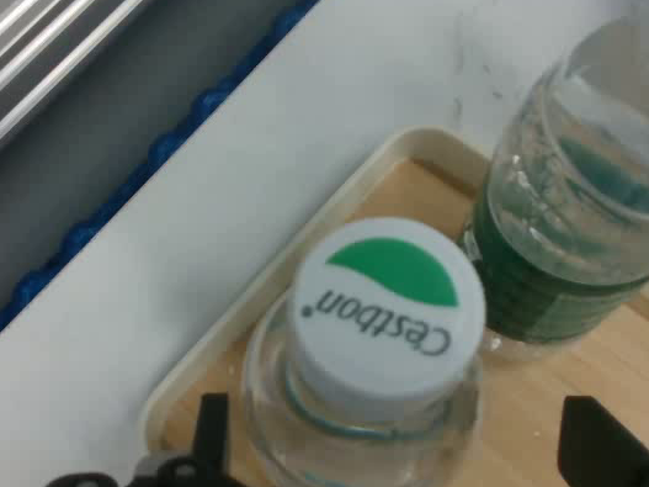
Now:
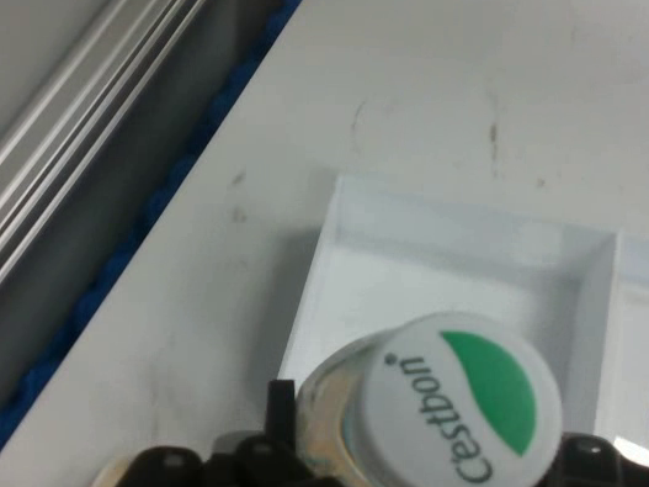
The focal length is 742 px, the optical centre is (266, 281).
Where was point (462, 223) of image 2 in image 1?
out of view
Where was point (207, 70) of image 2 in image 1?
out of view
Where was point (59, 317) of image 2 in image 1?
[245, 33]
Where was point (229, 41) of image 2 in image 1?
out of view
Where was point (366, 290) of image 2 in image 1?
out of view
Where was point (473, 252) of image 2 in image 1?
out of view
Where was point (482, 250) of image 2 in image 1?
out of view
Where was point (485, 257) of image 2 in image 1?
out of view
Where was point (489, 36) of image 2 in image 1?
out of view
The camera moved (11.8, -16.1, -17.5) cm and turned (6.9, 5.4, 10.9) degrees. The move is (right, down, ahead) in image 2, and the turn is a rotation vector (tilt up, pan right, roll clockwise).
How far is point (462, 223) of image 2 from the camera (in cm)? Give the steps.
Same point in image 1: out of view, so can't triangulate
Depth ≈ 56.0 cm
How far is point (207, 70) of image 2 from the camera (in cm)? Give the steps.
Same point in image 1: out of view, so can't triangulate
Depth ≈ 94.3 cm
